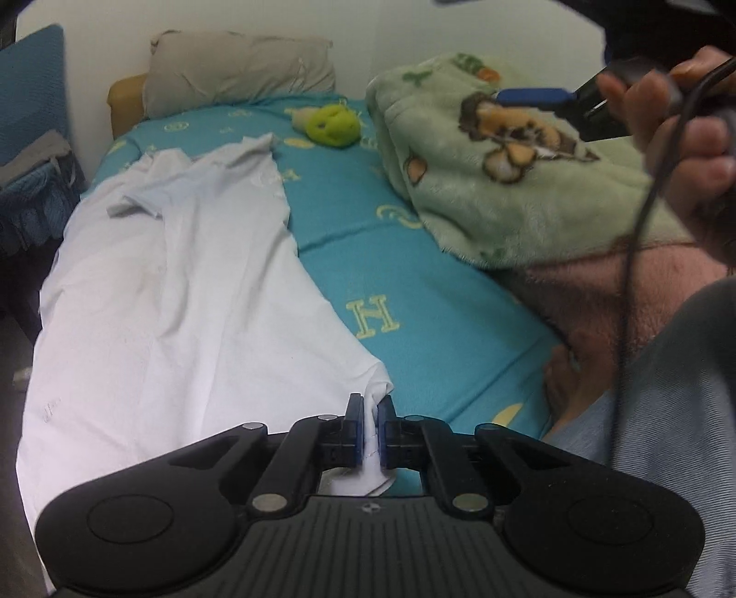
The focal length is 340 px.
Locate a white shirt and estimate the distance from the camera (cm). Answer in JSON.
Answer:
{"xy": [174, 285], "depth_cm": 26.6}

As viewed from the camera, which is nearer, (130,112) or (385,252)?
(385,252)

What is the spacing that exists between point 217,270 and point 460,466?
288 millimetres

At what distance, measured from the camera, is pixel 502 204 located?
0.350 meters

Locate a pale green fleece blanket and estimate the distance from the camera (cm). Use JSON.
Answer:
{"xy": [507, 155], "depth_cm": 33.3}

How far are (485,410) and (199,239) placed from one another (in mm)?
344

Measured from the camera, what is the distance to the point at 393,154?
52.3 centimetres

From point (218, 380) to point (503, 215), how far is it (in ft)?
1.081

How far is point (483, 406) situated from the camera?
265 millimetres

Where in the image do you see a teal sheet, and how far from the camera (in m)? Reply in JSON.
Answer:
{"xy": [415, 293], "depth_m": 0.352}

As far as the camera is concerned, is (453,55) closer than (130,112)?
Yes

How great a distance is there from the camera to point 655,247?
0.834ft

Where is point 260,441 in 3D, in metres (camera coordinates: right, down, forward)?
(-0.032, 0.034, 0.089)

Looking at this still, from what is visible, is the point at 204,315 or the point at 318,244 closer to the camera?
the point at 204,315

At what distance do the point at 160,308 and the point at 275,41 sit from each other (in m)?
1.189

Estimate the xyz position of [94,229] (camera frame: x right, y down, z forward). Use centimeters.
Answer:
(-39.4, -12.8, 35.2)

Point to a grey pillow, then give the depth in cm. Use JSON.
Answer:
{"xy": [239, 70], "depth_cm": 83.6}

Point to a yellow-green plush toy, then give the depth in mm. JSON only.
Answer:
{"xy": [331, 126], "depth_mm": 675}

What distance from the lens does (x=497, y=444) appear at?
8.4cm

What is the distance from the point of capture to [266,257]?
323 millimetres

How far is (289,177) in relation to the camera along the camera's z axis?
519 millimetres

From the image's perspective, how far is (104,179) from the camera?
1.663 ft
